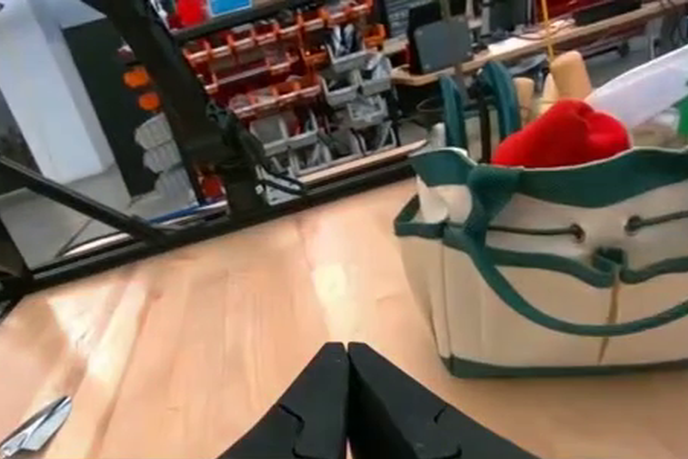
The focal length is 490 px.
is the red glove at x=574, y=136 thinner than 0.6 inches across
(Y/N)
N
Depth reading at the red glove at x=574, y=136? Spell it out.
nine inches
